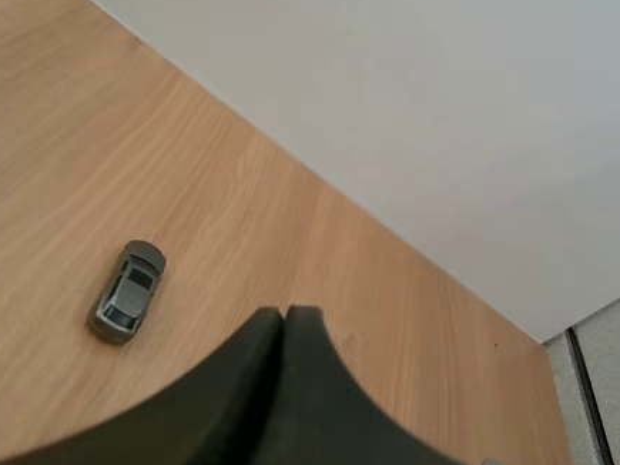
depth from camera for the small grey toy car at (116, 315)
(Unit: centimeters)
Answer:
29.0 cm
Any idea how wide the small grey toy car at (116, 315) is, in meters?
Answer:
0.024 m
